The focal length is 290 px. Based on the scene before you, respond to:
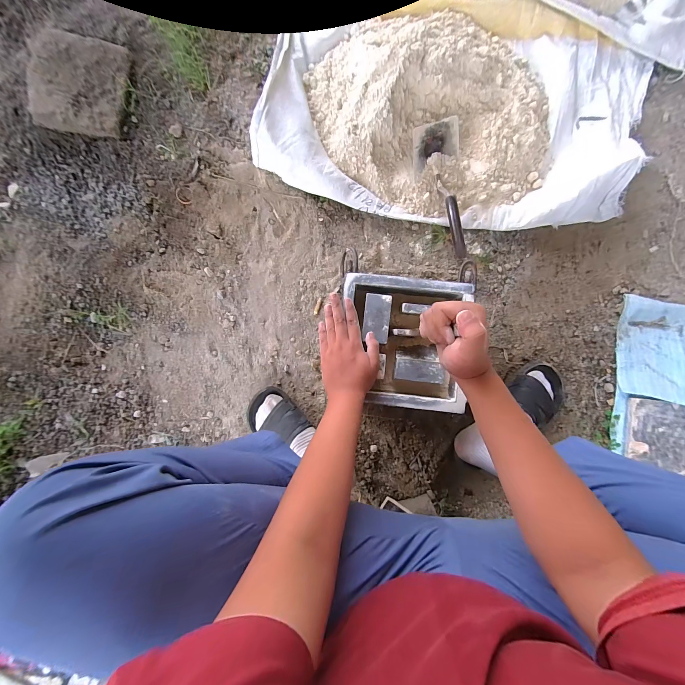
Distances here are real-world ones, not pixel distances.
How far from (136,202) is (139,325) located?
29.0cm

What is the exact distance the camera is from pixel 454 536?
0.397 meters

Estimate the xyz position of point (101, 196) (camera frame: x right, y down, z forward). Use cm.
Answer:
(-57.6, -34.9, 69.3)

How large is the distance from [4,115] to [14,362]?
0.595 metres

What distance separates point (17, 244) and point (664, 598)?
3.962 feet

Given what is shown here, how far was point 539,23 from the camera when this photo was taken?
0.664m

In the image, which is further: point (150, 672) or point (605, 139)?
point (605, 139)

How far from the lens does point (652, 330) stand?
25.87 inches

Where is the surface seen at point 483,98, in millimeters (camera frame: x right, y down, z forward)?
(312, -539, 639)

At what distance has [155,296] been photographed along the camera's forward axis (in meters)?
0.680

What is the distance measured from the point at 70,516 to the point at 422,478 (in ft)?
1.959

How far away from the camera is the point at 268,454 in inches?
19.04

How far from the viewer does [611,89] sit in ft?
2.208

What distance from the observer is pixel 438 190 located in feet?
2.147

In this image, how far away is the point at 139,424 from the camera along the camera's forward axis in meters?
0.679

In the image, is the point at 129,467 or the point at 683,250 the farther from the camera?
the point at 683,250

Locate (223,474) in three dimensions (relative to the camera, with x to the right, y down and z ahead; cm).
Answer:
(-14.0, 15.5, 34.1)

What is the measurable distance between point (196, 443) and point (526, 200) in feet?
3.117

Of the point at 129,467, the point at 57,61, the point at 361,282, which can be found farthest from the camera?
the point at 57,61

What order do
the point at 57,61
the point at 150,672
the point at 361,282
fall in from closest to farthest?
the point at 150,672 < the point at 361,282 < the point at 57,61

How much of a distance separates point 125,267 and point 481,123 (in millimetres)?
874

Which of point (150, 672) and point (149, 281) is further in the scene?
point (149, 281)

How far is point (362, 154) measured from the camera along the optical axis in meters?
0.640
